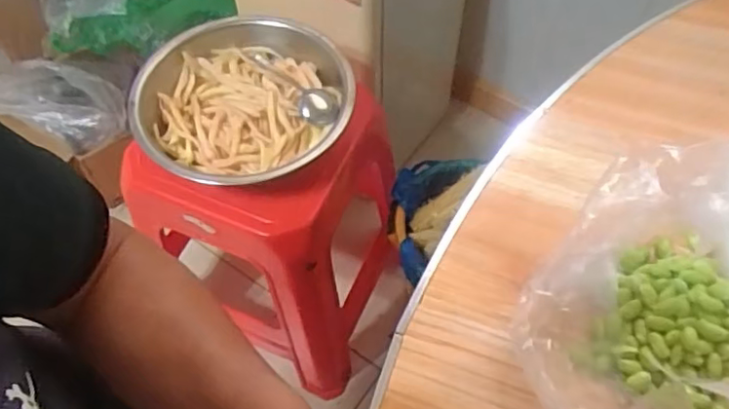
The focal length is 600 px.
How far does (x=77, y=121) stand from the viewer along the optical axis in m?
1.16

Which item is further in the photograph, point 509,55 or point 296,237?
point 509,55

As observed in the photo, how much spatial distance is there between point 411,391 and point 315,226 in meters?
0.42

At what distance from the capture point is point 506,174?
46.2cm

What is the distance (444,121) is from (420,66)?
0.483 feet

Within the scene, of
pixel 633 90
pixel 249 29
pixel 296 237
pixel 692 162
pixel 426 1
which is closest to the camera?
pixel 692 162

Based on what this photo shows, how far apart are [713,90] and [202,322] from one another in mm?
446

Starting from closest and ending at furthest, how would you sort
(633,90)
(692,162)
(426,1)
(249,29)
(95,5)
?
(692,162), (633,90), (249,29), (95,5), (426,1)

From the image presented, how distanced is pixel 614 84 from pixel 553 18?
2.703 feet

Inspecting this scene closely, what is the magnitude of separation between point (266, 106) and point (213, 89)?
0.08 meters

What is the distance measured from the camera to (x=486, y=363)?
0.38 m

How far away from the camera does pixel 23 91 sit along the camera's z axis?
1166 millimetres

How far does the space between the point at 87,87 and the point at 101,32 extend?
11.5 cm

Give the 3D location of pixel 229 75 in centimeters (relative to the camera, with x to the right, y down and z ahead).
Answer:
(-18.8, -18.0, 84.2)

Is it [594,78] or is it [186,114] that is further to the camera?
[186,114]

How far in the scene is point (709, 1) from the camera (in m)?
0.56

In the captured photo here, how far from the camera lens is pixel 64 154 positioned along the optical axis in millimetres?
1150

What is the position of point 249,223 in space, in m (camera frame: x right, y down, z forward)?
(-0.149, 0.025, 0.780)

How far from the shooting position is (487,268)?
1.367 ft

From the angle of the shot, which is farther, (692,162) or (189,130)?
(189,130)

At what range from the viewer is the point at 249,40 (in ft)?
2.84

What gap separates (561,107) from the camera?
0.50 meters

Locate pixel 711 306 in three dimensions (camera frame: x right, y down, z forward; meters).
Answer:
(0.211, 0.062, 0.365)
